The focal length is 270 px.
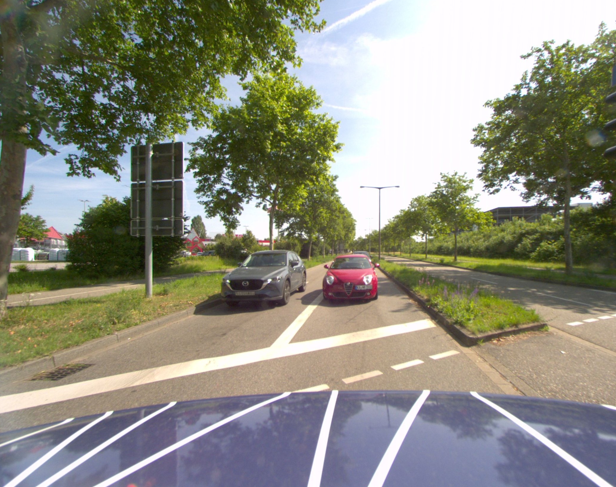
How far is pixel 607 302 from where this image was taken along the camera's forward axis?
315 inches

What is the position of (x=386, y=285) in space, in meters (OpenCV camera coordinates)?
(3.85, 2.02, 12.66)

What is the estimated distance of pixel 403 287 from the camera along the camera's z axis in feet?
34.2

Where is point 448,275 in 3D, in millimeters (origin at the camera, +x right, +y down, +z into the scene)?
(9835, 2213, 17790)

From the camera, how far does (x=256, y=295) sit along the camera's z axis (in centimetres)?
735

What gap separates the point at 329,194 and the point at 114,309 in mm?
28120

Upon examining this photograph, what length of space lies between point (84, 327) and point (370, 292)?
690 cm

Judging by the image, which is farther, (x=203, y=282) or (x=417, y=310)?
(x=203, y=282)

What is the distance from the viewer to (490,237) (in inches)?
1884

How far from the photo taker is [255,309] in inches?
328

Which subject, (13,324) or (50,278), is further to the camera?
(50,278)

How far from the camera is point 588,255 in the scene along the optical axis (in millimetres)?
24035

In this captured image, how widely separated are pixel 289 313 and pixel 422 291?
449 centimetres

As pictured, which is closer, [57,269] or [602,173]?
[602,173]

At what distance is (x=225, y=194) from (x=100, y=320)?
41.3ft

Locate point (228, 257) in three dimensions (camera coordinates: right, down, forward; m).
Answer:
(-8.69, 1.64, 31.30)

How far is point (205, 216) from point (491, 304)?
16.2m

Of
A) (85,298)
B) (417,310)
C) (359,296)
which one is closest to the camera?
(417,310)

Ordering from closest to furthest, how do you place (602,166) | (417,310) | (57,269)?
1. (417,310)
2. (602,166)
3. (57,269)

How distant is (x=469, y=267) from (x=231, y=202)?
2076 cm

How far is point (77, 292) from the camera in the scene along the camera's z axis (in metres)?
12.1

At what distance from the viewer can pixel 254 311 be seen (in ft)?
26.3

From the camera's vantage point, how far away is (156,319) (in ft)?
22.4
